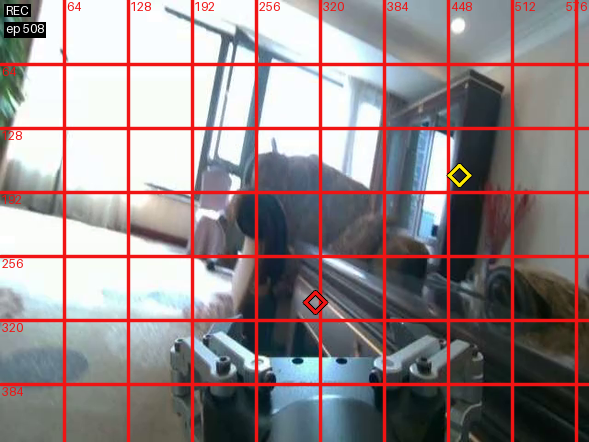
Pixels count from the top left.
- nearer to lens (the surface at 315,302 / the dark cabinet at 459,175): surface at 315,302
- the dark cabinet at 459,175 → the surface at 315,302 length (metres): 2.44
